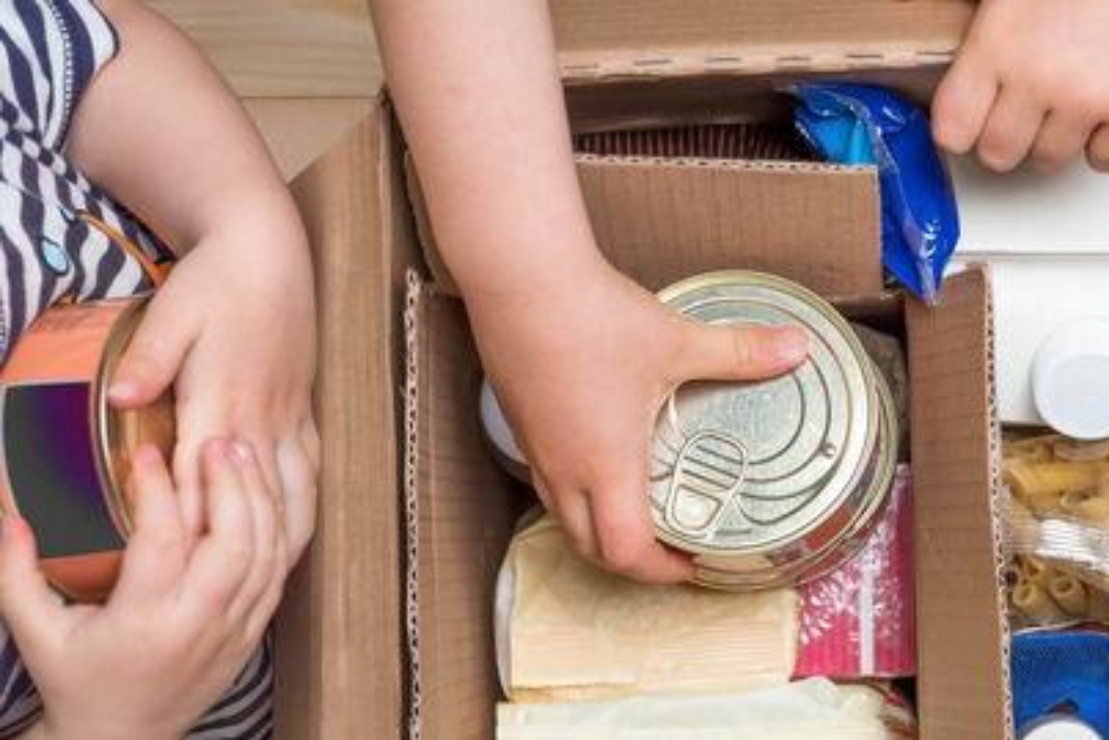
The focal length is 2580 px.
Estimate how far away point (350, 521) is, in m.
0.86
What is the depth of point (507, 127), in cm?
81.4
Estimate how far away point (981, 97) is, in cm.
87.1
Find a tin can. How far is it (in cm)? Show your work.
Pixel: (771, 444)
Edge pixels: (760, 587), (788, 281)
Apparent size = √((788 − 760)² + (587 − 281)²) = 307 px
Real size ≈ 10.3 cm
Distance = focal length × real size ÷ apparent size = 2580 × 10.3 ÷ 307 = 86.6 cm
